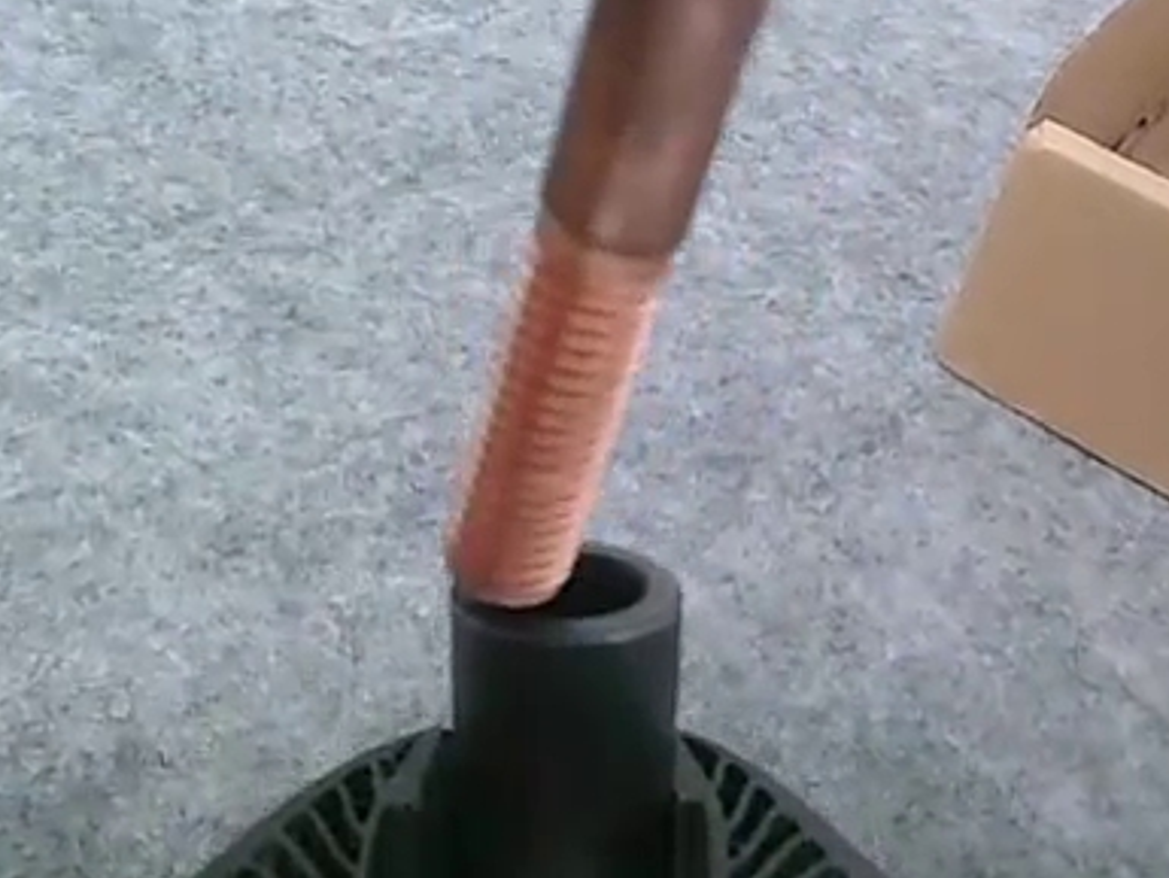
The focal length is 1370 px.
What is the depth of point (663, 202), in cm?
9.2
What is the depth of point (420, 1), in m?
0.392
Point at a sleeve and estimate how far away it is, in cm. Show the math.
Location: (563, 776)
Edge pixels: (446, 770), (676, 784)
Span in pixels = √((676 - 446)² + (784 - 770)²) = 230 px
Real span ≈ 2.0 cm
Distance from the camera = focal length × real span / span in pixels = 1370 × 2.0 / 230 = 11.9 cm
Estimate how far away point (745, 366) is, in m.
0.318
